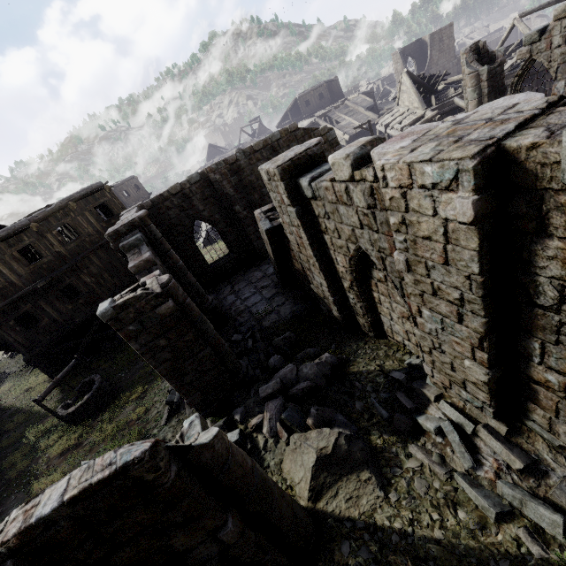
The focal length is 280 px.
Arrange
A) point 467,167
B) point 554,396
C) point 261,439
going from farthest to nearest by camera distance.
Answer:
point 261,439
point 554,396
point 467,167

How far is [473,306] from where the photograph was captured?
352 cm

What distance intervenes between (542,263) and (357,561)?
15.5ft

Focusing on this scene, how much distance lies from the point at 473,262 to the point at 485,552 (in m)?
3.84

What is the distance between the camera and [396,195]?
3.59 m

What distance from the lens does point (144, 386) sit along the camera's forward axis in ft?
40.9

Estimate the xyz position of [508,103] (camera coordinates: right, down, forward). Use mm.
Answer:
(2562, -2041, 3209)

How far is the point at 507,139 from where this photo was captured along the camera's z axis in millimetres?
2582

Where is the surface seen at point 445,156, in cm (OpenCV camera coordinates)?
(158, -122, 275)

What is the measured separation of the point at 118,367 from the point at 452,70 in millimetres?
57380

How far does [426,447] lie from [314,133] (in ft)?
55.4

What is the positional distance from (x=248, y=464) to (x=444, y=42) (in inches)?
2268

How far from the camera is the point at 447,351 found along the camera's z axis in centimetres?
460

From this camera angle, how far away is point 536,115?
2.65 metres

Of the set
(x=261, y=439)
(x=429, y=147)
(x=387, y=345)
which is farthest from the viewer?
(x=387, y=345)

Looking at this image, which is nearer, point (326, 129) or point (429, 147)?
point (429, 147)

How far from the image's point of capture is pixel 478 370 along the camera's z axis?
13.4 ft

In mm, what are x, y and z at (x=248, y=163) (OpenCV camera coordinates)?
(-1981, -6795, 16047)

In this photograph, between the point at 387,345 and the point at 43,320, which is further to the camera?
the point at 43,320

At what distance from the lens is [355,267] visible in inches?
268

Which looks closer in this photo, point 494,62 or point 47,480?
point 47,480

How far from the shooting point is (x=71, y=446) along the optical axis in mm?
10133

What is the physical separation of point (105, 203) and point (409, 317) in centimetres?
1879
